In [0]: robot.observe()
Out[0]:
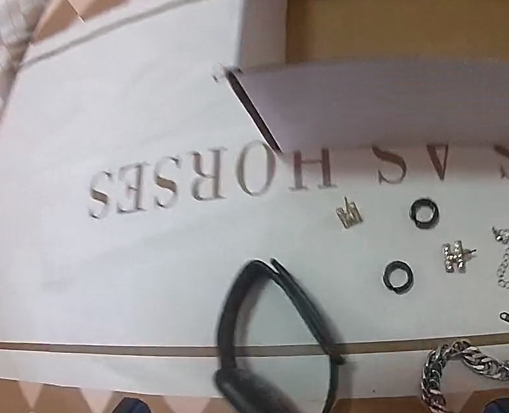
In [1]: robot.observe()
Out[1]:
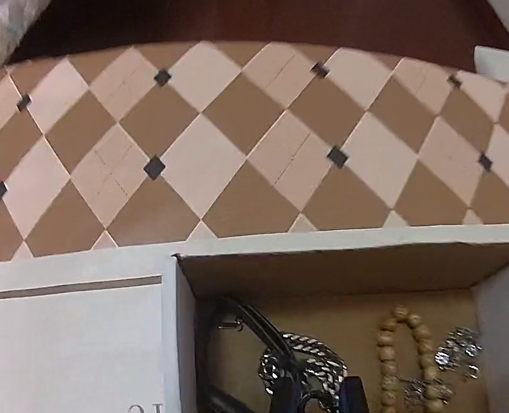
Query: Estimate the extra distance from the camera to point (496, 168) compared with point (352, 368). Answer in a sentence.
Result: In this image, point (496, 168) is behind point (352, 368) by roughly 73mm.
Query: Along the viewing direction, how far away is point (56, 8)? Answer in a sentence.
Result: Point (56, 8) has a depth from the camera of 1092mm.
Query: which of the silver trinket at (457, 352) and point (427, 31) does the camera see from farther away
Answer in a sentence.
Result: In this photo, of the silver trinket at (457, 352) and point (427, 31), the more distant one is point (427, 31).
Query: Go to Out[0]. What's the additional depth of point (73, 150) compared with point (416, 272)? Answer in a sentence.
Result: Along the optical axis, point (73, 150) is offset behind point (416, 272) by 84mm.
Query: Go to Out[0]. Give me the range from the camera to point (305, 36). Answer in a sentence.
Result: Point (305, 36) appears at a camera distance of 217mm.
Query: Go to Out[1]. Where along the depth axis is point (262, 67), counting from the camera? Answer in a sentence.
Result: Looking through the camera, point (262, 67) is about 308mm away.
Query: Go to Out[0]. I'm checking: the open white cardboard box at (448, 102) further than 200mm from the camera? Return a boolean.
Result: false
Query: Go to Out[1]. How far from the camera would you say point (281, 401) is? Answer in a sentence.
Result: Relative to the camera, point (281, 401) sits at a depth of 103mm.
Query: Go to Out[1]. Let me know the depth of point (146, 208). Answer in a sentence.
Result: The distance from the camera to point (146, 208) is 249mm.
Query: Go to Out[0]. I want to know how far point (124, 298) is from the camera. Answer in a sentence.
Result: Point (124, 298) appears at a camera distance of 206mm.
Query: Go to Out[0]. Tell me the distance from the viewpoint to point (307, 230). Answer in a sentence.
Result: The z-distance from the camera to point (307, 230) is 186mm.
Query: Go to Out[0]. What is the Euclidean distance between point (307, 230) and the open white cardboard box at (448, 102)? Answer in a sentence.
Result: The estimated distance from the open white cardboard box at (448, 102) to point (307, 230) is 86mm.
